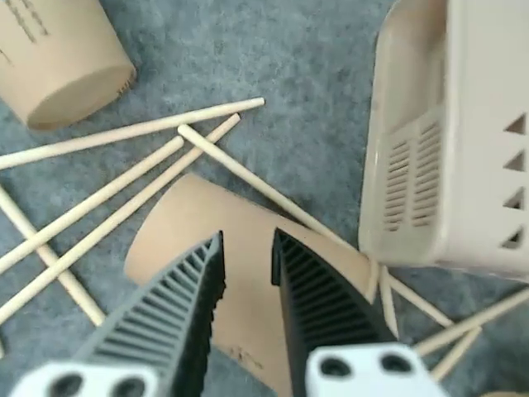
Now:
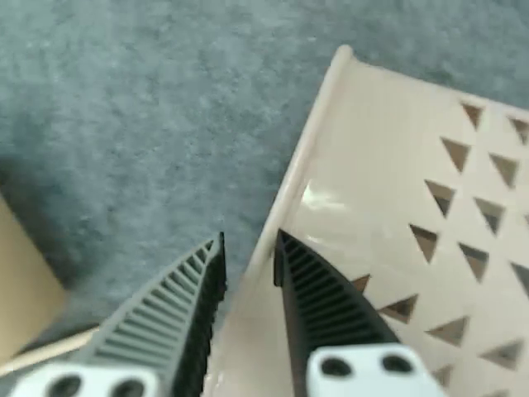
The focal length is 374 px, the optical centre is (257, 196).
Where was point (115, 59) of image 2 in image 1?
out of view
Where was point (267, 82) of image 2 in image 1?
out of view
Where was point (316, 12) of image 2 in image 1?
out of view
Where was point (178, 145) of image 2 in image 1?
out of view
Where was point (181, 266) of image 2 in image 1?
on the gripper
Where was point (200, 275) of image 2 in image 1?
on the gripper
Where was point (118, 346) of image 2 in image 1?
on the gripper
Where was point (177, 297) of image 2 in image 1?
on the gripper
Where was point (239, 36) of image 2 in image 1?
out of view
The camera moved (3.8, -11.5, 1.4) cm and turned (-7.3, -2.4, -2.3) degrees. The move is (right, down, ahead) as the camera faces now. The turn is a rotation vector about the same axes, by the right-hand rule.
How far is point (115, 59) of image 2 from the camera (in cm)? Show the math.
Match in image 1: out of view, so can't triangulate
Depth by eye ~ 17.2 cm
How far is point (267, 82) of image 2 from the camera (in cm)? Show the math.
Match in image 1: out of view, so can't triangulate
Depth by eye ~ 17.7 cm
